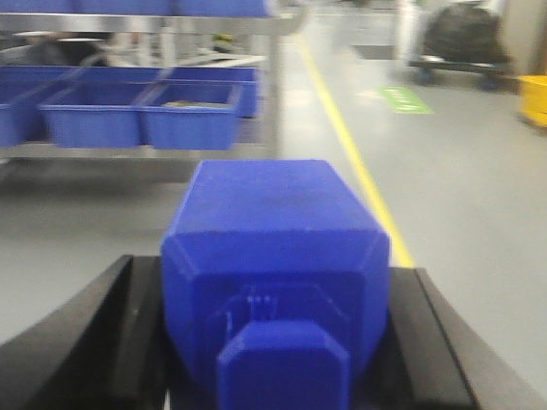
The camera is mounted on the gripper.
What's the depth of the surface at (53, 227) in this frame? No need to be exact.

2.1 meters.

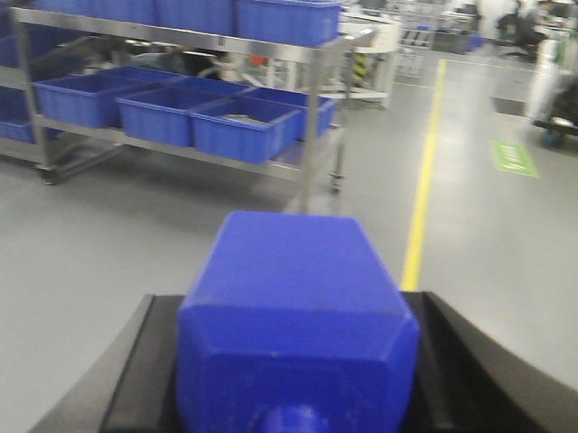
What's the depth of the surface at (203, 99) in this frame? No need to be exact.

2.4 meters.

